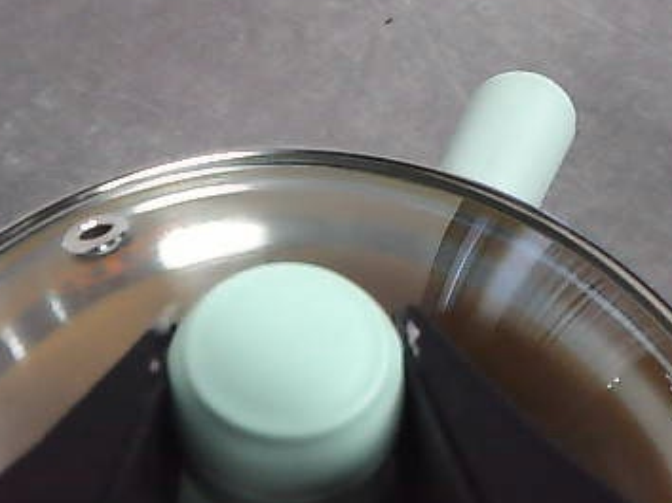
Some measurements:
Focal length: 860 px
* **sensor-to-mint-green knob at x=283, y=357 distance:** 11 cm
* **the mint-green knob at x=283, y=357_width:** 3 cm
